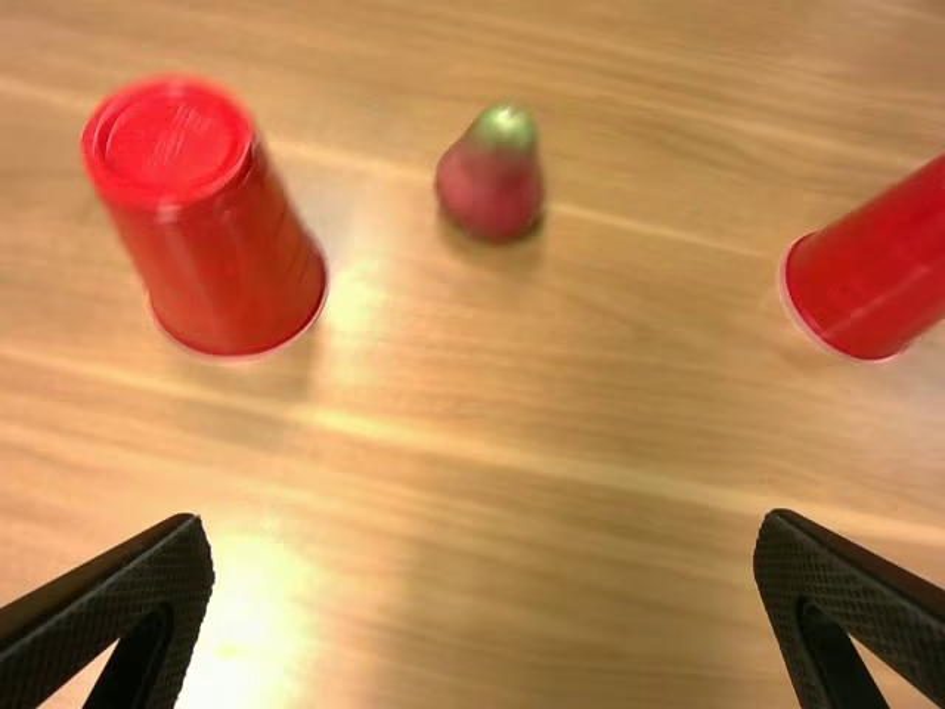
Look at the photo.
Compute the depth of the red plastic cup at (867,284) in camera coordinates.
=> 31.8 centimetres
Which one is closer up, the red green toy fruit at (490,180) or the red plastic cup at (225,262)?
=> the red plastic cup
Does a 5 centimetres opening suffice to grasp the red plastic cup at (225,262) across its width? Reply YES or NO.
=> NO
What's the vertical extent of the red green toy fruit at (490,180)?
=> 7.9 centimetres
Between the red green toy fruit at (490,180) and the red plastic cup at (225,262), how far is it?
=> 13.9 centimetres
